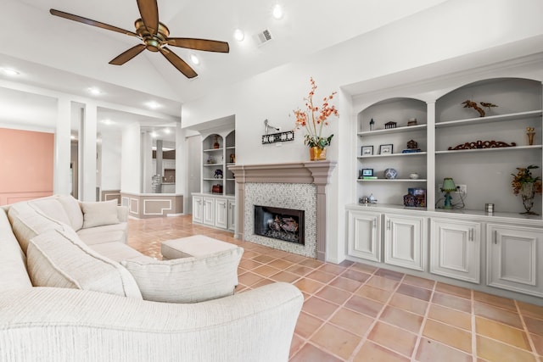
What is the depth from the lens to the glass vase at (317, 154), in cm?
344.5
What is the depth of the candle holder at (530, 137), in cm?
269.9
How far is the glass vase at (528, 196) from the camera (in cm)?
275.8
